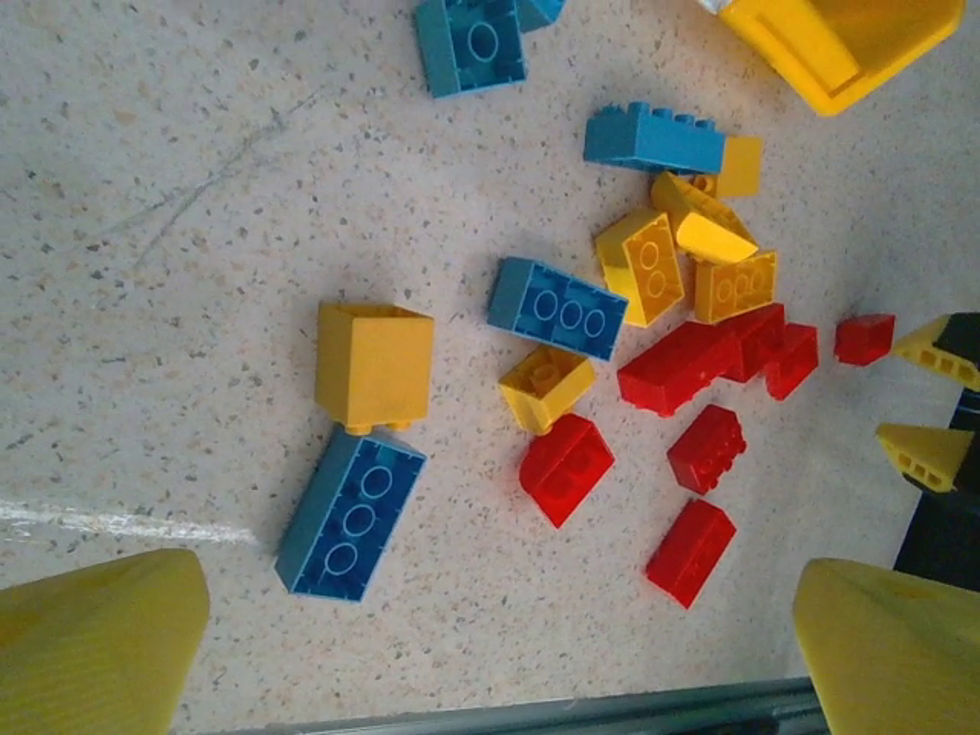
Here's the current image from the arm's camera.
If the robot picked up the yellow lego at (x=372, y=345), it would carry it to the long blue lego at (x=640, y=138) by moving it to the right in the frame.
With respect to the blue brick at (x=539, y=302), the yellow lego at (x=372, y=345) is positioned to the left in the frame.
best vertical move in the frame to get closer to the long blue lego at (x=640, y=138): up
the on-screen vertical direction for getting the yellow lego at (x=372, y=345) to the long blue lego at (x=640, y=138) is up
